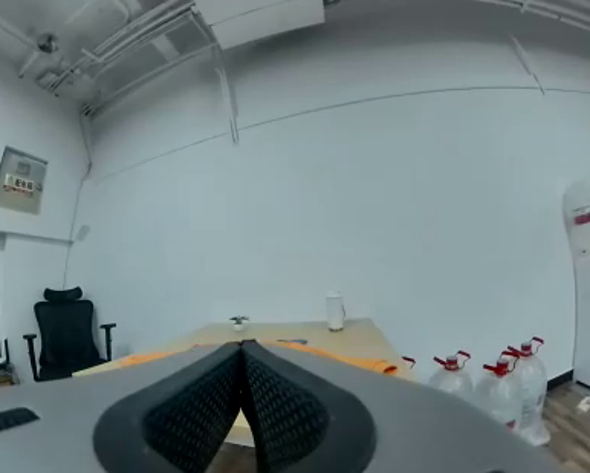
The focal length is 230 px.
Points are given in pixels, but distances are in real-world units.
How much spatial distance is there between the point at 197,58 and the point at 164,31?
1.381 feet

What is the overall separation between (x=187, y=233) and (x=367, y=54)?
1980 millimetres

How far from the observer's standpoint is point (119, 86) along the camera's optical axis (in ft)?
5.859

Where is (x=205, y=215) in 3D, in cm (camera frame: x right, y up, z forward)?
(-63.0, 15.3, 155.2)

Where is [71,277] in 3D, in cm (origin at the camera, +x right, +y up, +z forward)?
(-205.8, -42.1, 152.0)

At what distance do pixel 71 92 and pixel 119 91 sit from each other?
0.560 m

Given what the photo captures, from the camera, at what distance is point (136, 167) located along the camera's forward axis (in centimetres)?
170.3

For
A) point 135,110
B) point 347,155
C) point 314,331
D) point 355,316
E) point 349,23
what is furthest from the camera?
point 135,110

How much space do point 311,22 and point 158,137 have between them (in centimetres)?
160.4

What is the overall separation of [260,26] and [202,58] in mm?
733

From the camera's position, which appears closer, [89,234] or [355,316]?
[355,316]

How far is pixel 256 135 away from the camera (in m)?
1.584

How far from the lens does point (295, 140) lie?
60.57 inches

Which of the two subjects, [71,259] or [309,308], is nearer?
[309,308]

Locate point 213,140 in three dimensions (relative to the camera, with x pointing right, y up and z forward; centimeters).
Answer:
(-61.0, 75.3, 162.6)

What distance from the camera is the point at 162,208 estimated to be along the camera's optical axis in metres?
1.608

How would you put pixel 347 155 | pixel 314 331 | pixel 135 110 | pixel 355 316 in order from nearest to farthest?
pixel 314 331 < pixel 355 316 < pixel 347 155 < pixel 135 110

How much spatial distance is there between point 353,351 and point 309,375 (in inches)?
33.63

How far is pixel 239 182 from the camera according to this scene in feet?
5.091

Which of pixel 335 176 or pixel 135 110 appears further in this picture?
pixel 135 110

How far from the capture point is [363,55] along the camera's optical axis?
1565mm

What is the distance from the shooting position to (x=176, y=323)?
147.0 cm

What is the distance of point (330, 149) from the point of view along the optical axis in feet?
4.920
